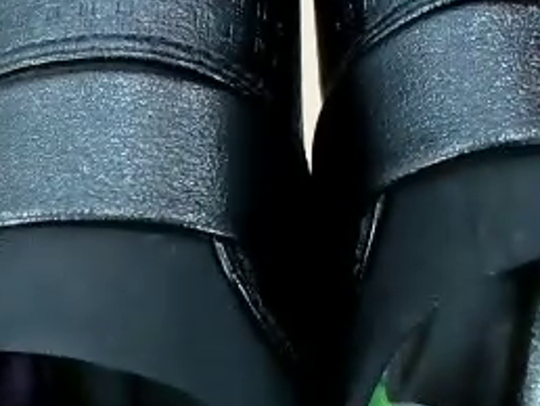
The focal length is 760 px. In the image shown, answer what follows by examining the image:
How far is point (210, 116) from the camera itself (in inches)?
4.25

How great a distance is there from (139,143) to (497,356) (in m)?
0.07

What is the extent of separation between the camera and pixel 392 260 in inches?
3.98

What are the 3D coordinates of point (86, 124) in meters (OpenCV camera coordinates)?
(-0.025, -0.011, 0.102)

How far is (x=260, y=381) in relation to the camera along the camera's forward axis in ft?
0.33

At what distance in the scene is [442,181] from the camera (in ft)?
0.33

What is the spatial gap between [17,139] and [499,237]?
0.07 m

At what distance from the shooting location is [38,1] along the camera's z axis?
111mm

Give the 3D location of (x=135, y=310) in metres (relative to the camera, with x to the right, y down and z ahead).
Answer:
(-0.017, 0.014, 0.094)

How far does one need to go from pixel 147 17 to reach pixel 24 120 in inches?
0.94

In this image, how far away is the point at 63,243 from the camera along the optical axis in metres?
0.10

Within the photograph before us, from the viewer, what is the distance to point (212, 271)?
10.0 centimetres

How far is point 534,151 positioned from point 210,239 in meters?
0.04

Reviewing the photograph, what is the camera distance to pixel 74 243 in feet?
0.31

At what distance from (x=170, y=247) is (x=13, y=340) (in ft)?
0.08

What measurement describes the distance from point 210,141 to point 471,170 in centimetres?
3.6

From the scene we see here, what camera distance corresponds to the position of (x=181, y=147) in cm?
10.4

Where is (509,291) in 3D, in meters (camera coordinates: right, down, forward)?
(0.039, 0.015, 0.120)
